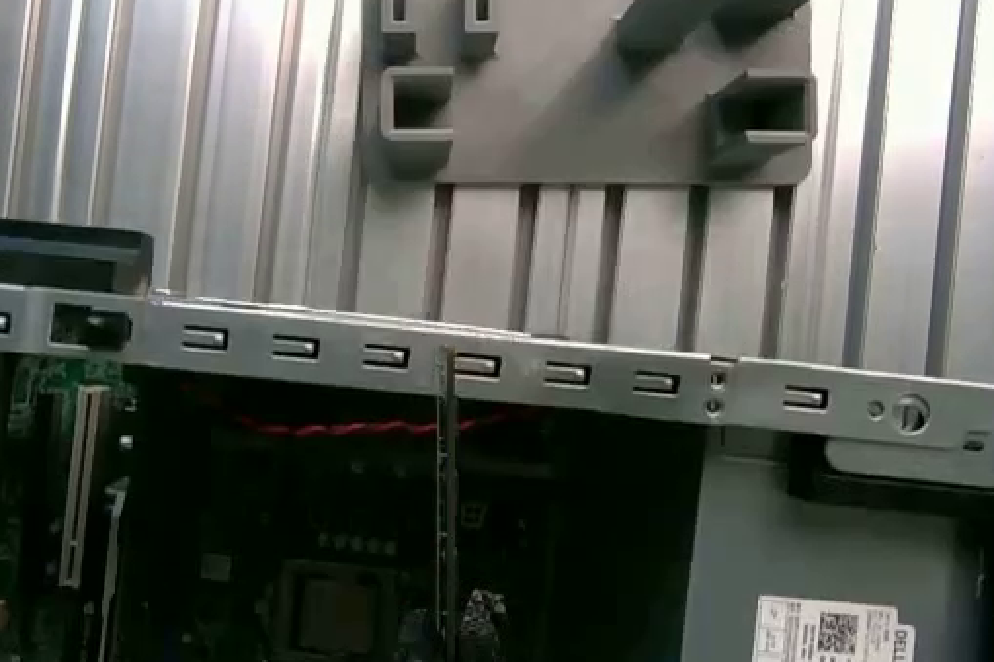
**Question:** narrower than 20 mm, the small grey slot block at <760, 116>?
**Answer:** No

